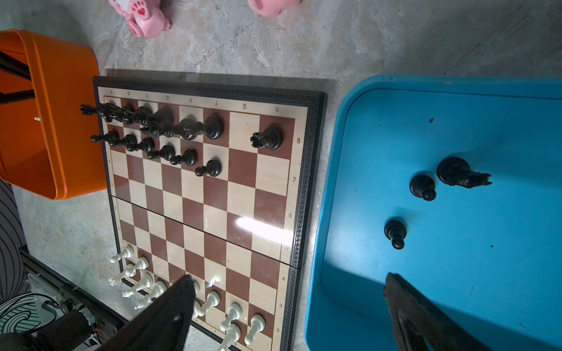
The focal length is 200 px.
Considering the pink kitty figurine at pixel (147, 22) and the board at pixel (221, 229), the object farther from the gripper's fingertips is the pink kitty figurine.
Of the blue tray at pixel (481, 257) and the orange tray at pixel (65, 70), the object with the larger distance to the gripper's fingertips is the orange tray.
